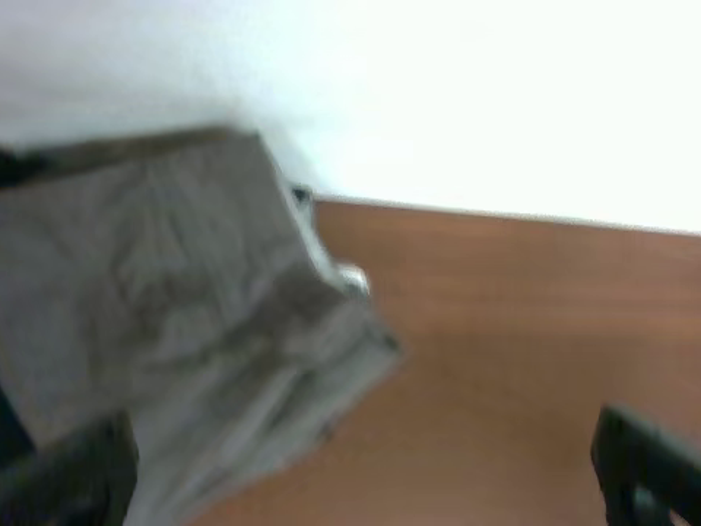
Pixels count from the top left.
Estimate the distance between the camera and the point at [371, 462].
43.9 cm
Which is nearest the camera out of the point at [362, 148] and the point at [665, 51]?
the point at [665, 51]
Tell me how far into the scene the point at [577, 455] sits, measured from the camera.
48.0 cm
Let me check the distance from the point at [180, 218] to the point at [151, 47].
13.2 cm
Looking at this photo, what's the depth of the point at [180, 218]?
40.5 cm
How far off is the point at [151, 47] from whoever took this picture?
35.0 cm
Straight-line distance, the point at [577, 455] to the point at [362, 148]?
38.4 cm
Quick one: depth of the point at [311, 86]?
38.9 cm
